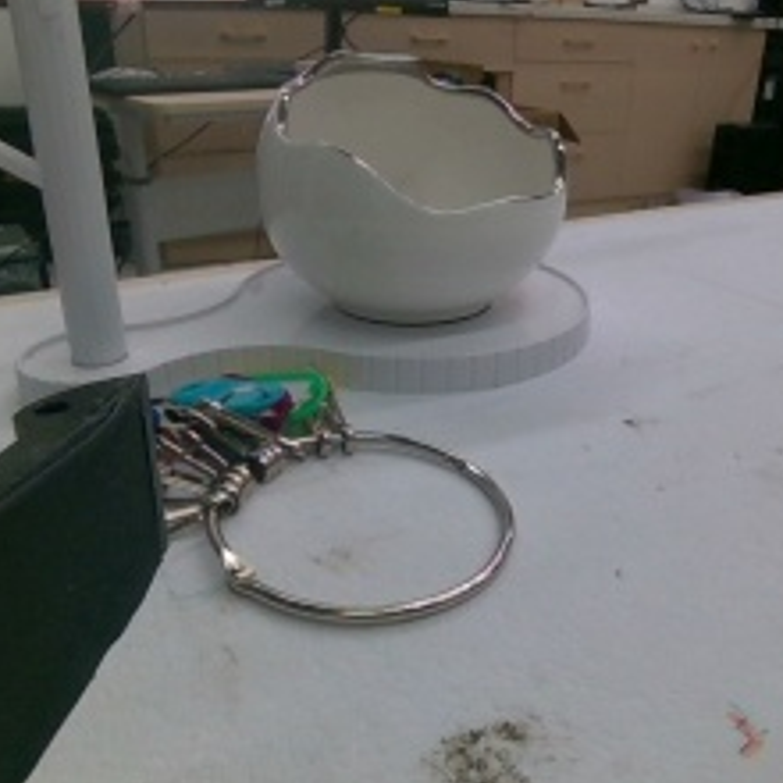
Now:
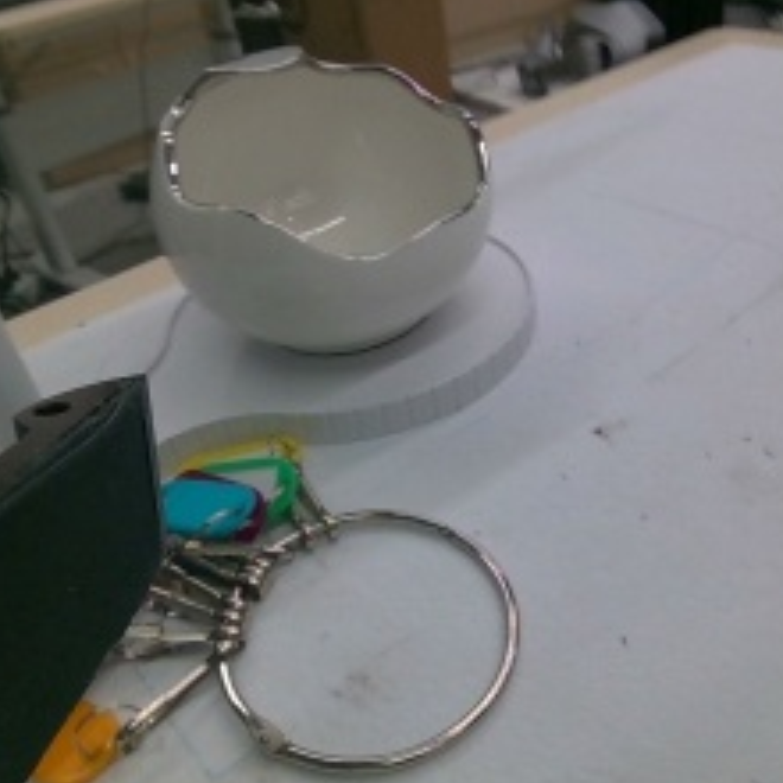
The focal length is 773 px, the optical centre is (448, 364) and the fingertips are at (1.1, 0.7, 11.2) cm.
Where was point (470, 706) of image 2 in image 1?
[445, 589]
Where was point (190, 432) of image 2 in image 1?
[237, 349]
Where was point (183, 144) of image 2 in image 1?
[296, 107]
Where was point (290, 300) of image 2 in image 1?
[361, 251]
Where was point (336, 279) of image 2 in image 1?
[406, 230]
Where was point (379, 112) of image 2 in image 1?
[475, 127]
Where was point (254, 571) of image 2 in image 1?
[266, 452]
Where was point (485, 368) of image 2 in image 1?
[530, 352]
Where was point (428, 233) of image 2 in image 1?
[498, 205]
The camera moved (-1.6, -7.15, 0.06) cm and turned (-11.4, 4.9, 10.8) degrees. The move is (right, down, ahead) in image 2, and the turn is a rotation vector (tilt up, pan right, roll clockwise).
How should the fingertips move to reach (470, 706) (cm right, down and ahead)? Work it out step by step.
In image 1: (445, 589)
Lens distortion: small
With the camera's turn undone = (445, 589) rotated by (11.4, -4.9, -10.8) degrees = (407, 433)
Parallax in y = 433 - 706 = -273 px
Pixels from centre = 433 - 364 = 69 px
Depth = (focal length * move down - pixels from centre * move ahead) / parallax = (773 * (-7.15) - 69 * 0.06) / (-273) = (-5526.95 - 4.14) / (-273) = -5531.09 / (-273) = 20.3 cm
Right of the camera = (x - centre x) * depth / focal length = (470 - 448) * 20.3 / 773 = 0.6 cm
Down from the camera = (y - centre y) * depth / focal length = (706 - 364) * 20.3 / 773 = 9.0 cm
Offset = (right, down, depth) - fingertips = (0.6, 9.0, 20.3) - (1.1, 0.7, 11.2) = (-0.5, 8.3, 9.1) cm
Between the fingers? no
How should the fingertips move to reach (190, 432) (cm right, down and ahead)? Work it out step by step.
In image 1: (237, 349)
Lens distortion: small
With the camera's turn undone = (237, 349) rotated by (11.4, -4.9, -10.8) degrees = (146, 239)
Parallax in y = 239 - 432 = -193 px
Pixels from centre = 239 - 364 = -125 px
Depth = (focal length * move down - pixels from centre * move ahead) / parallax = (773 * (-7.15) - (-125) * 0.06) / (-193) = (-5526.95 - (-7.5)) / (-193) = -5519.45 / (-193) = 28.6 cm
Right of the camera = (x - centre x) * depth / focal length = (190 - 448) * 28.6 / 773 = -9.5 cm
Down from the camera = (y - centre y) * depth / focal length = (432 - 364) * 28.6 / 773 = 2.5 cm
Offset = (right, down, depth) - fingertips = (-9.5, 2.5, 28.6) - (1.1, 0.7, 11.2) = (-10.6, 1.8, 17.4) cm
Between the fingers? no
